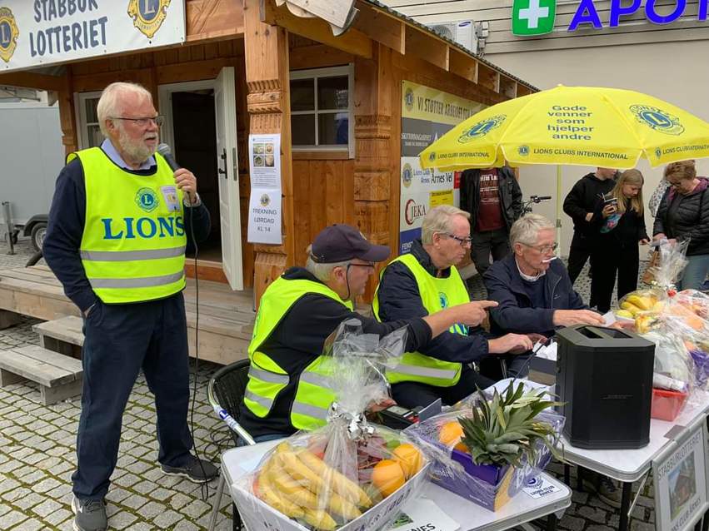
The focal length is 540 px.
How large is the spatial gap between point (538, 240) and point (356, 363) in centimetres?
176

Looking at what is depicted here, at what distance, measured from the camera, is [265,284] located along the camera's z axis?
3.89 metres

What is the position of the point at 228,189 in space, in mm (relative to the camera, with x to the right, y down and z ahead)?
(-1070, -649, 4605)

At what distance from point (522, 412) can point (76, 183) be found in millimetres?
2027

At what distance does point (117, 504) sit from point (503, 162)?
11.4 feet

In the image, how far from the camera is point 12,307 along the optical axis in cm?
568

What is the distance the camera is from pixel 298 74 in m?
5.17

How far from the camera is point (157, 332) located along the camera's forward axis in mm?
2691

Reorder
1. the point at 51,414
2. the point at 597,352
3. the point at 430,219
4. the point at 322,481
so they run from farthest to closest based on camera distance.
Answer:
1. the point at 51,414
2. the point at 430,219
3. the point at 597,352
4. the point at 322,481

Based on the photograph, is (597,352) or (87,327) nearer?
(597,352)

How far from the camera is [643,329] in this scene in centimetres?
230

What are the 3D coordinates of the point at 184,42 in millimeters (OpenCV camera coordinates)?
(-1246, -1633, 3967)

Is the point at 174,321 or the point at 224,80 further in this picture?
the point at 224,80

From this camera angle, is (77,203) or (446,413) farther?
(77,203)

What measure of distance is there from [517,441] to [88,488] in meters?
2.08

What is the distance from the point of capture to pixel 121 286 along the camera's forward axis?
96.4 inches

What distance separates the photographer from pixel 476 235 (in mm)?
6383

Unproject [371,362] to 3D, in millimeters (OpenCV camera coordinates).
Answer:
(50, 293, 1632)

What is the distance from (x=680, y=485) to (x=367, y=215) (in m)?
3.18

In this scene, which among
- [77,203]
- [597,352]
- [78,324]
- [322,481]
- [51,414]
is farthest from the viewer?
[78,324]

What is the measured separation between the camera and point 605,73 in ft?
30.6

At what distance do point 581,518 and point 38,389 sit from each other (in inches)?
163

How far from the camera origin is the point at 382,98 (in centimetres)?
462
